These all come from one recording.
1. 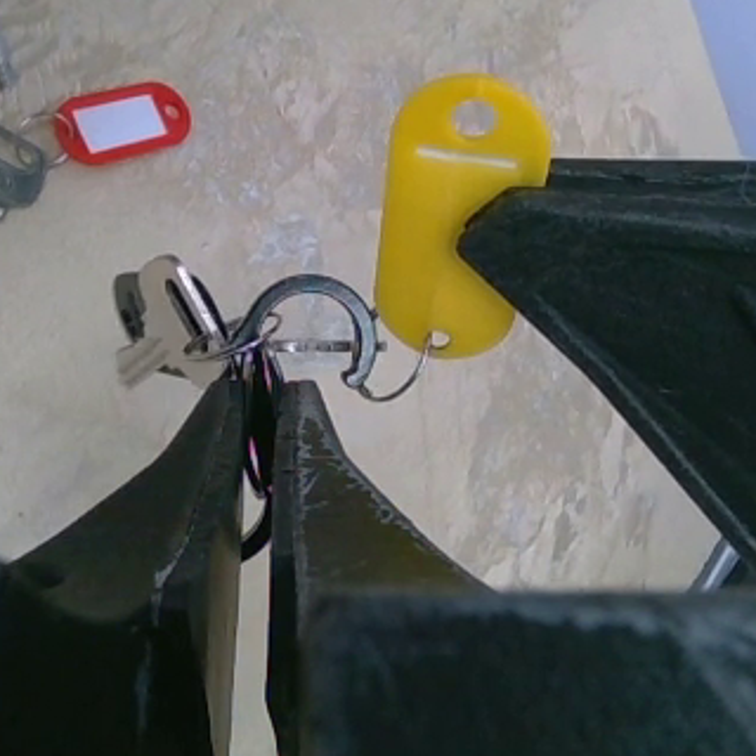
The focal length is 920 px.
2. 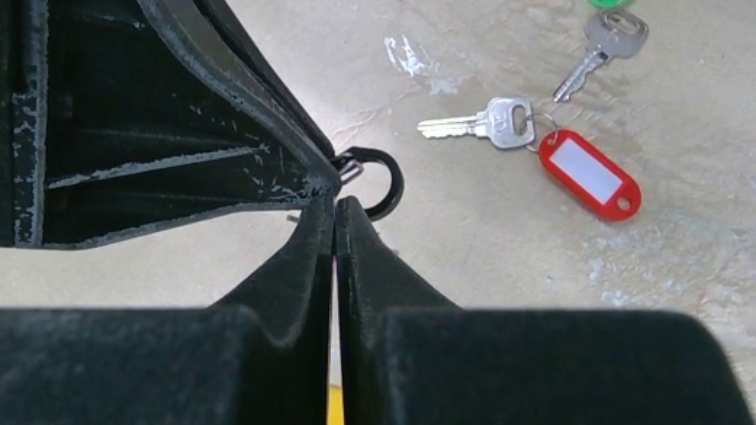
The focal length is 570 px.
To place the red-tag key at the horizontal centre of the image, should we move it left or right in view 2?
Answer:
left
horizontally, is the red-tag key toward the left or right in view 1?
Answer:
left
